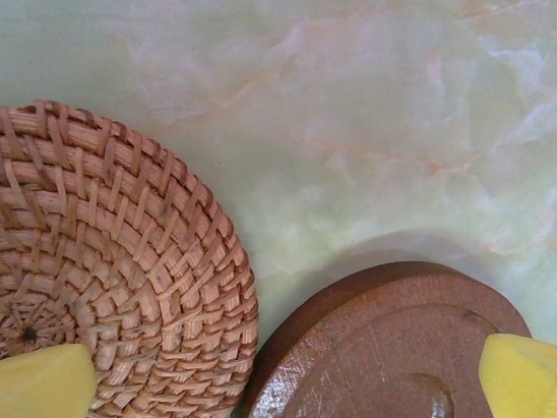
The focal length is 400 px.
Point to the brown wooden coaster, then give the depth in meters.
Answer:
(377, 365), 0.112 meters

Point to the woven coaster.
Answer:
[82, 284]

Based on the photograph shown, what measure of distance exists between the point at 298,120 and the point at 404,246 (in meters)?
0.05

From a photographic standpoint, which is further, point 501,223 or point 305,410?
point 501,223

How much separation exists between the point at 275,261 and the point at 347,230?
0.02 m

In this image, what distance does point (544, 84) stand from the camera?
0.419 feet

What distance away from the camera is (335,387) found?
0.11 meters

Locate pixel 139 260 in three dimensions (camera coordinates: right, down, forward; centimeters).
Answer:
(-3.2, 1.2, 9.2)

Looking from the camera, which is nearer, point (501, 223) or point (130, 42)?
point (130, 42)

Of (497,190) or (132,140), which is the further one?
(497,190)

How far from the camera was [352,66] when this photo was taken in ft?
0.35

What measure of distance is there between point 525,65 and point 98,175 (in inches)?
5.10

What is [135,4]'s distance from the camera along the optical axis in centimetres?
8.7

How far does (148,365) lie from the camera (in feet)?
0.33

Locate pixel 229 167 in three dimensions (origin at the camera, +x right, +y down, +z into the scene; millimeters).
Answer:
(-13, -11, 101)

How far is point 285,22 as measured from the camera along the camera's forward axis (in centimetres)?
9.8

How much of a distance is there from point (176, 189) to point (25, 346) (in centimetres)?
5.0

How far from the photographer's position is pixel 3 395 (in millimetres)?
67

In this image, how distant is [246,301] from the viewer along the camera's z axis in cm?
10.4
